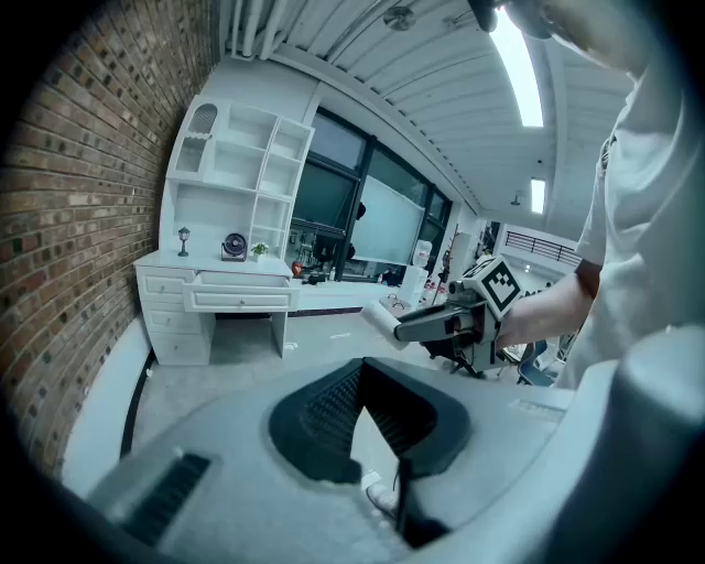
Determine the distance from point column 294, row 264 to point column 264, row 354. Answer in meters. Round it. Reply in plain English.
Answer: It comes to 1.2 meters.
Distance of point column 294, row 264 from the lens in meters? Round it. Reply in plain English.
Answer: That's 2.1 meters.
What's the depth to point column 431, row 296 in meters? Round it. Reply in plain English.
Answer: Somewhere near 3.2 meters.
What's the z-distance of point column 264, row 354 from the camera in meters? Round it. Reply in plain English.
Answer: Close to 1.3 meters.
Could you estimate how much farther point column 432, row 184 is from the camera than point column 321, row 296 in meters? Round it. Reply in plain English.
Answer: 0.9 meters behind.
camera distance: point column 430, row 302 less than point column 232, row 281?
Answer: no
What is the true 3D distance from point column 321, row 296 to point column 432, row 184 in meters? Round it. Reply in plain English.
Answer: Roughly 3.1 meters.
